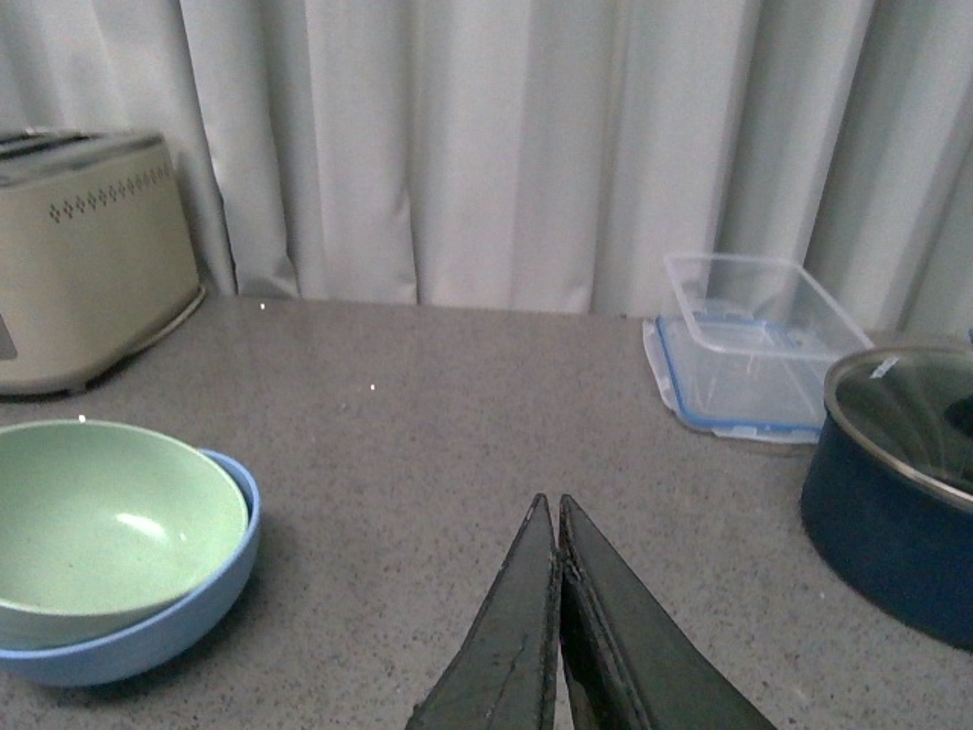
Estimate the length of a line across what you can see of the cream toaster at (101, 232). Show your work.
Real size ≈ 21.6 cm
Edge pixels: (101, 134), (101, 373)
Size in pixels = 373 − 134 = 239 px
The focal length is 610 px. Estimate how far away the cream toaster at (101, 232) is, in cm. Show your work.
Depth = focal length × real size ÷ size in pixels = 610 × 21.6 ÷ 239 = 55.1 cm
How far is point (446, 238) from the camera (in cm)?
65.0
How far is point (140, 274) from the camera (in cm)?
58.7
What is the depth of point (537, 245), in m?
0.64
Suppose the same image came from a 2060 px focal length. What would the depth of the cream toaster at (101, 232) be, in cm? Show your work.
Depth = focal length × real size ÷ size in pixels = 2060 × 21.6 ÷ 239 = 186.2 cm
